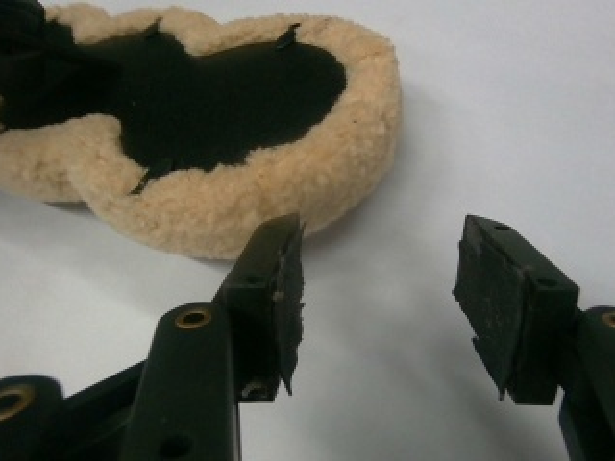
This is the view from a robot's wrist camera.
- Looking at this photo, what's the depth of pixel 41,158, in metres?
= 0.169
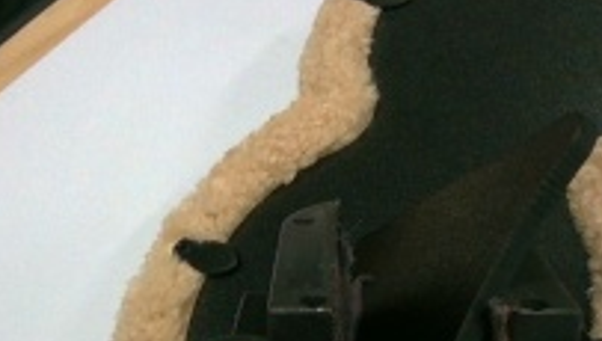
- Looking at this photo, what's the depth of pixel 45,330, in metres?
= 0.223
